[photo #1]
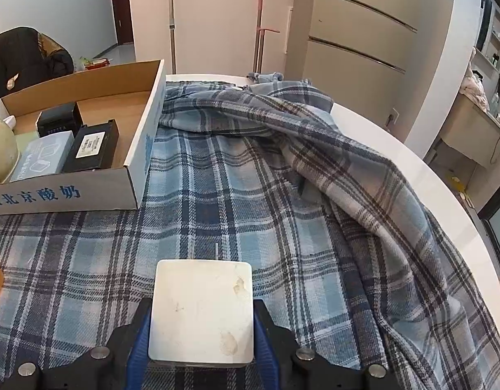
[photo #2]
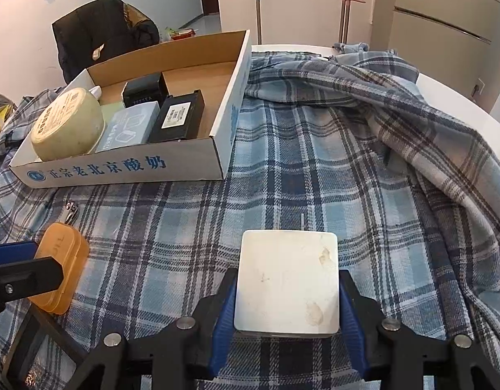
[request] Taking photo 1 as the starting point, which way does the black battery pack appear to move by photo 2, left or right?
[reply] right
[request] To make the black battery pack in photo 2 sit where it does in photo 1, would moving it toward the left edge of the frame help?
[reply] yes
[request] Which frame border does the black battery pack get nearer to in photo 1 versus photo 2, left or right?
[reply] left
